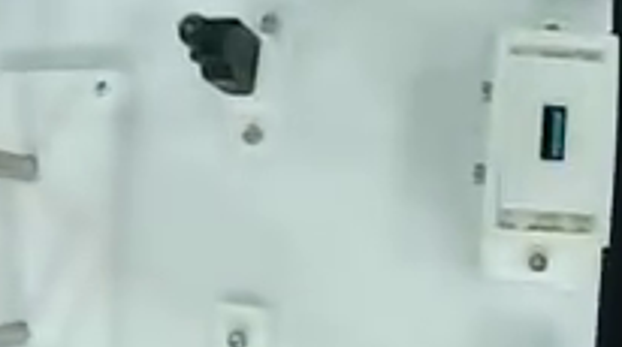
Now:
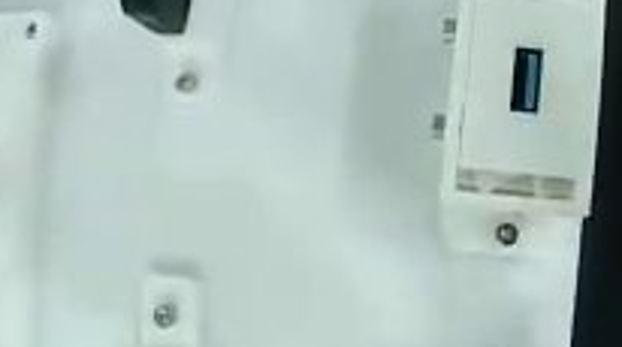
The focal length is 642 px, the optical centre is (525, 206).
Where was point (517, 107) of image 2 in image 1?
[546, 155]
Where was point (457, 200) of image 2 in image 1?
[496, 236]
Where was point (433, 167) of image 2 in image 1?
[475, 208]
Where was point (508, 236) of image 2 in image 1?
[539, 265]
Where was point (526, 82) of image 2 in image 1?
[553, 135]
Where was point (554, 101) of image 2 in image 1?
[576, 149]
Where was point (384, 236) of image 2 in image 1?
[433, 267]
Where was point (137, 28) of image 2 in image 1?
[209, 89]
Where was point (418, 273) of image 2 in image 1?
[463, 298]
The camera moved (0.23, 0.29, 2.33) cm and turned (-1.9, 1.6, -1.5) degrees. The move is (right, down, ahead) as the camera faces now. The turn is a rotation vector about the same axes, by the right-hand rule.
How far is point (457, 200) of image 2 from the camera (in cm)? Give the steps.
Match in image 1: (496, 236)
Lens distortion: small
Corrected for the turn = (496, 236) rotated by (1.9, -1.6, 1.5) degrees = (478, 214)
Shift in x = 478 - 457 = 21 px
Pixels from centre = 478 - 525 = -47 px
Depth = (focal length · move right - pixels from centre · move ahead) / shift = (642 · 0.23 - (-47) · 2.33) / 21 = (147.66 - (-109.51)) / 21 = 257.17 / 21 = 12.2 cm
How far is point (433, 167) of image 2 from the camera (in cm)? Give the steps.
Match in image 1: (475, 208)
Lens distortion: small
Corrected for the turn = (475, 208) rotated by (1.9, -1.6, 1.5) degrees = (457, 185)
Shift in x = 457 - 433 = 24 px
Pixels from centre = 457 - 525 = -68 px
Depth = (focal length · move right - pixels from centre · move ahead) / shift = (642 · 0.23 - (-68) · 2.33) / 24 = (147.66 - (-158.44)) / 24 = 306.1 / 24 = 12.8 cm
